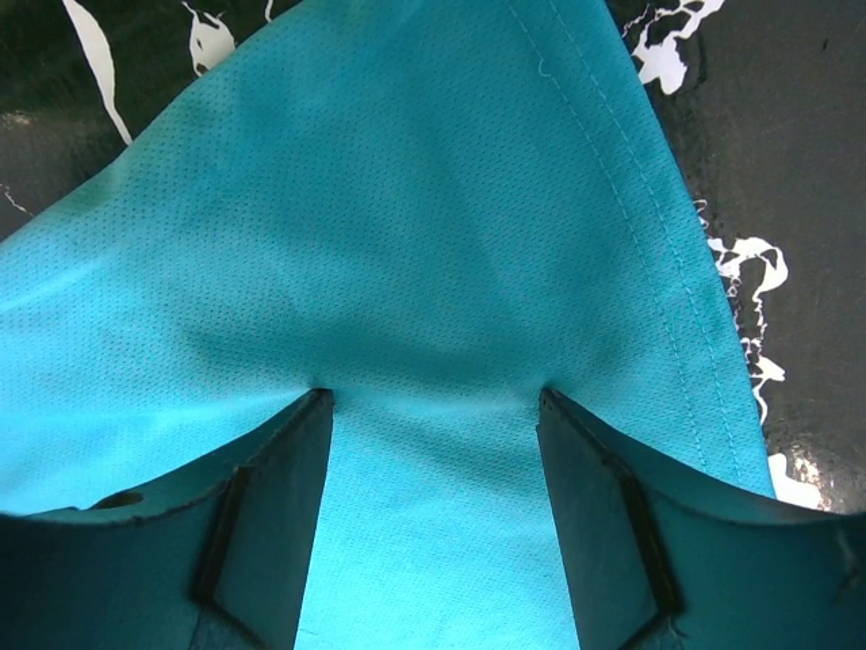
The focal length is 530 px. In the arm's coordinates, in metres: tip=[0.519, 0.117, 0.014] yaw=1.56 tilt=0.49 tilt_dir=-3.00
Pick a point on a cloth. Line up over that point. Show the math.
Cloth: pixel (416, 209)
Where the gripper would land: (432, 399)
Offset right in the picture ≈ -0.003 m
Offset up in the picture ≈ 0.054 m
Picture right, in the arm's axes = (cos(yaw), sin(yaw)) = (cos(1.56), sin(1.56)) = (0.011, 1.000)
Picture up, in the arm's axes = (-sin(yaw), cos(yaw)) = (-1.000, 0.011)
Move = offset right × picture right + offset up × picture up = -0.003 × (0.011, 1.000) + 0.054 × (-1.000, 0.011) = (-0.054, -0.002) m
Goal = tip + move = (0.519, 0.117) + (-0.054, -0.002) = (0.465, 0.115) m
Length of the move = √((-0.054)² + (-0.002)²) = 0.054 m
Lined up before moving (within 0.02 m)? 0.054 ≥ 0.02, so no
